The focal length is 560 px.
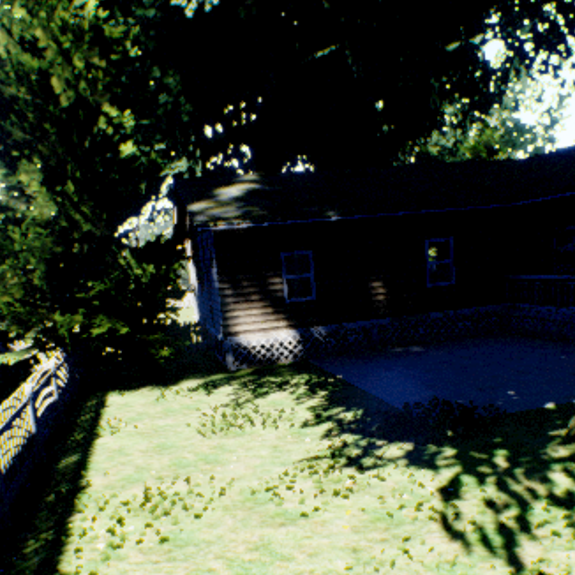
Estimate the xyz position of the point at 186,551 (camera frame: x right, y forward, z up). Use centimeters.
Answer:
(-121, 636, -317)

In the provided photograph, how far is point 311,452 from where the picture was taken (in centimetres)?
947

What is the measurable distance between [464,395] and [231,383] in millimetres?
6541

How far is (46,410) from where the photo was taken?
11.7m

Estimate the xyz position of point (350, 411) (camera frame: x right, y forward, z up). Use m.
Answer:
(1.35, 11.82, -2.72)

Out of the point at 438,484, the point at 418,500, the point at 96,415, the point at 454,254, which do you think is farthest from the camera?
the point at 454,254

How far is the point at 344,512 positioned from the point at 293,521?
27.0 inches

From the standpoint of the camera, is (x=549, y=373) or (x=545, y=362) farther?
(x=545, y=362)

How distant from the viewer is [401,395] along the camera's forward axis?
41.9 feet

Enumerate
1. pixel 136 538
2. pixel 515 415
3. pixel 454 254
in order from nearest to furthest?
pixel 136 538 → pixel 515 415 → pixel 454 254

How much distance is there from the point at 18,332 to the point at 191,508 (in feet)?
28.4

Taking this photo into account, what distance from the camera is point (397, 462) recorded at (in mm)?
8626

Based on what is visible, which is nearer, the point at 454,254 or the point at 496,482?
the point at 496,482

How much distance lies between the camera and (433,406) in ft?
37.8

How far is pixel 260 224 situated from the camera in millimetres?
16753

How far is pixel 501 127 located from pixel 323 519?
80251 millimetres

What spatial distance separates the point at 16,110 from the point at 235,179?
28.3ft

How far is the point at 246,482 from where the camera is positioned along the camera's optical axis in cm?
835

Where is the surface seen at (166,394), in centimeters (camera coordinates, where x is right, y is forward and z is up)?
(-331, 1518, -301)

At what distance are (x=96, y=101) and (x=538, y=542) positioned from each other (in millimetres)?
14450

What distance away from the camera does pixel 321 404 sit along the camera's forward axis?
496 inches

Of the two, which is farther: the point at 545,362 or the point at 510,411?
the point at 545,362

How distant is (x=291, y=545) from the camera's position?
20.6 feet
